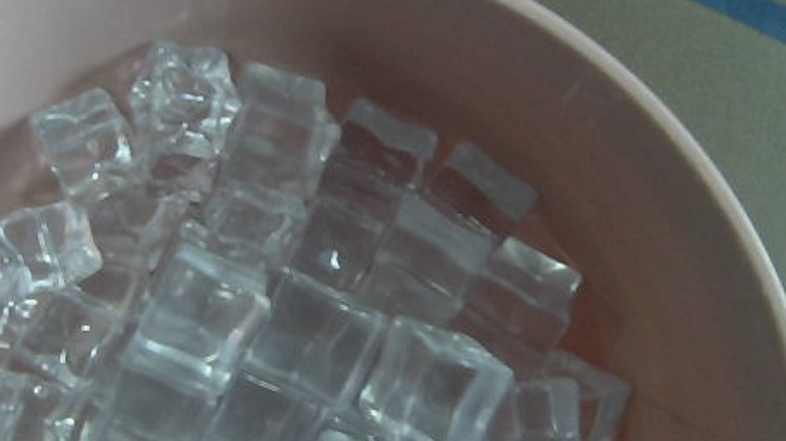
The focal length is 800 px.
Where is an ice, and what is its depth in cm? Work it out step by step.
Position in the image: (435, 390)
Edges: (376, 365), (490, 417)
Size in the image = sqrt((490 - 376)^2 + (417 - 365)^2) = 125 px
True size ≈ 2.8 cm
Depth = focal length * true size / size in the image = 800 * 2.8 / 125 = 17.9 cm
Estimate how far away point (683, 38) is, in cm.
23.6
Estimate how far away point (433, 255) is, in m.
0.181
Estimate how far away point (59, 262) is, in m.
0.184
